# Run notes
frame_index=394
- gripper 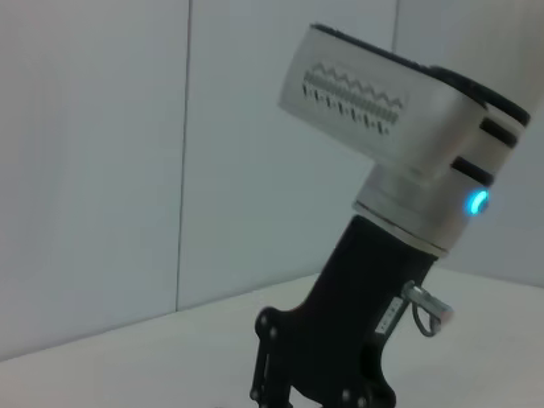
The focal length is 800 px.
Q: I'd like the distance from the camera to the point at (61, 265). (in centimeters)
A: The range from the camera to the point at (61, 265) is 65.1 centimetres.
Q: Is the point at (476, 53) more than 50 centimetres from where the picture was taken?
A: No.
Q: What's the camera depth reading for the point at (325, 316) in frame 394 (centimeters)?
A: The point at (325, 316) in frame 394 sits 41.5 centimetres from the camera.
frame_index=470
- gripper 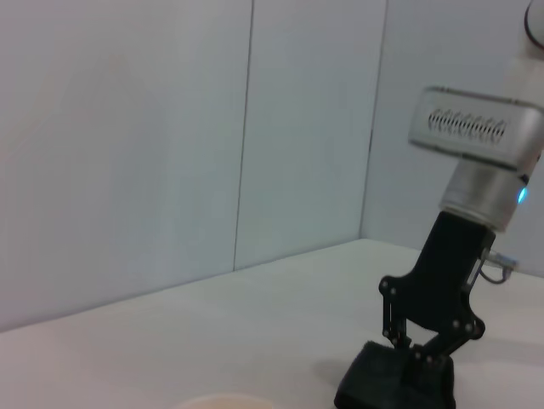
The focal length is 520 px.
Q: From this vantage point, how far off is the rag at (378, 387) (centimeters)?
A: In this image, the depth of the rag at (378, 387) is roughly 41.4 centimetres.
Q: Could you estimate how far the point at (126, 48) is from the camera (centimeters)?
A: From where the picture was taken, the point at (126, 48) is about 56.5 centimetres away.
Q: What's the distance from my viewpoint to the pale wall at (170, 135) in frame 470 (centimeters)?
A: Relative to the camera, the pale wall at (170, 135) in frame 470 sits at a depth of 63.6 centimetres.
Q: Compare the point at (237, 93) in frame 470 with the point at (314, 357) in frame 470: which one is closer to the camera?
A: For the point at (237, 93) in frame 470 versus the point at (314, 357) in frame 470, closer to the camera is the point at (314, 357) in frame 470.
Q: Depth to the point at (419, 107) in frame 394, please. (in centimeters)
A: The distance between the lens and the point at (419, 107) in frame 394 is 35.0 centimetres.
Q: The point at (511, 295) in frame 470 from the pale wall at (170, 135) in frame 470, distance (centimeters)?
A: The pale wall at (170, 135) in frame 470 lies at a distance from the point at (511, 295) in frame 470 of about 54.9 centimetres.
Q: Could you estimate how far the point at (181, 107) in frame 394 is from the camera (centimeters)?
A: The point at (181, 107) in frame 394 appears at a camera distance of 73.4 centimetres.
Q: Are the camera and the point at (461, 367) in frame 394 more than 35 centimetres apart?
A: Yes.
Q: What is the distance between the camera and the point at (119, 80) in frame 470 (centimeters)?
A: The point at (119, 80) in frame 470 sits 56.6 centimetres from the camera.
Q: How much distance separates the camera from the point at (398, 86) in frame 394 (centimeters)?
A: Measured from the camera, the point at (398, 86) in frame 394 is 35.6 centimetres away.
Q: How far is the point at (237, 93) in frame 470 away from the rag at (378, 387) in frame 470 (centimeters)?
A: From the point at (237, 93) in frame 470 to the rag at (378, 387) in frame 470 it is 44.1 centimetres.
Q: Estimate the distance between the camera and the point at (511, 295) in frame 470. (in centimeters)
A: Looking through the camera, the point at (511, 295) in frame 470 is about 78.0 centimetres away.
